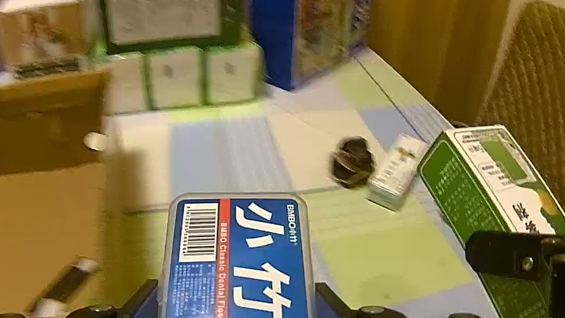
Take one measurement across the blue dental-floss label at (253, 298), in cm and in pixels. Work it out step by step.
Actual size: about 4.9 cm
Edges: (163, 298), (310, 298)
Size in the image = 310 - 163 = 147 px
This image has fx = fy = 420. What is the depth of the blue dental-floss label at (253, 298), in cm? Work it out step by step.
Distance from the camera = focal length * actual size / size in the image = 420 * 4.9 / 147 = 14.0 cm
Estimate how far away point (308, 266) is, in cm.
14.4
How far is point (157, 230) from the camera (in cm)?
44.3
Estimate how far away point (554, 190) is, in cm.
76.4
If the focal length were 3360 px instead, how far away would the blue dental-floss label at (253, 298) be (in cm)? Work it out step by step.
Distance from the camera = focal length * actual size / size in the image = 3360 * 4.9 / 147 = 112.0 cm
